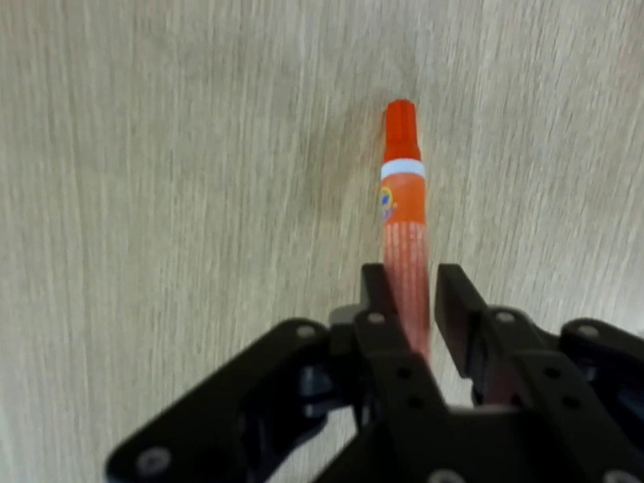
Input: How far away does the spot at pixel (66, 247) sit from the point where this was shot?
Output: 0.201 metres
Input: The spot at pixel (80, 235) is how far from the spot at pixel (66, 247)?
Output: 0.008 metres
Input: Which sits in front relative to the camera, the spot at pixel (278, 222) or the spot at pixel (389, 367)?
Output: the spot at pixel (389, 367)
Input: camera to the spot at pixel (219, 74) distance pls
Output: 0.184 metres
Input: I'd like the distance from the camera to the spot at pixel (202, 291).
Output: 0.207 metres
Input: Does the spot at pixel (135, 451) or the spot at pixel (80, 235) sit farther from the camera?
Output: the spot at pixel (80, 235)
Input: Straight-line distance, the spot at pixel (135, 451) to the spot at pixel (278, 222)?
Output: 0.125 metres
